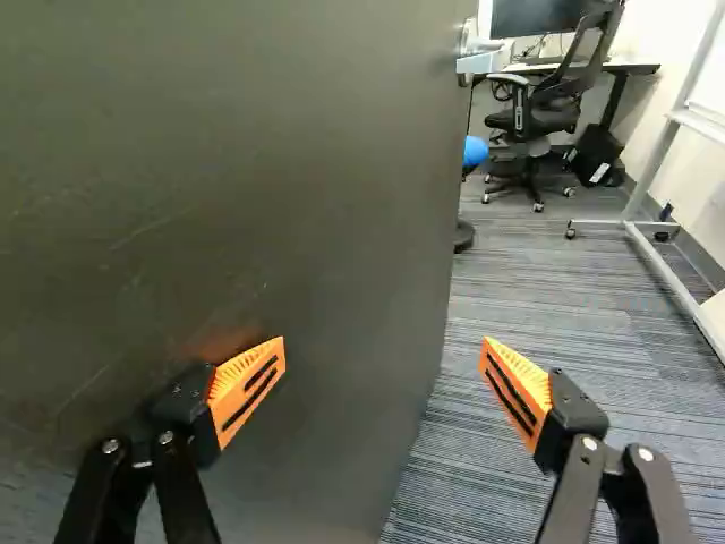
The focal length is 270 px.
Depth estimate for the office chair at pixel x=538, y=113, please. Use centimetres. Around 160.7 cm
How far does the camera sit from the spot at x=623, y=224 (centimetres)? Around 148.6 cm
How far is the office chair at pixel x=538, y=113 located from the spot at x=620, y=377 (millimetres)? Around 1516 mm
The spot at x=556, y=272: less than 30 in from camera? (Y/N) N
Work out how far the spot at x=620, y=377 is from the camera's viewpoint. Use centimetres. Around 98.2 cm
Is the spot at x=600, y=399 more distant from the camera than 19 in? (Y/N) Y
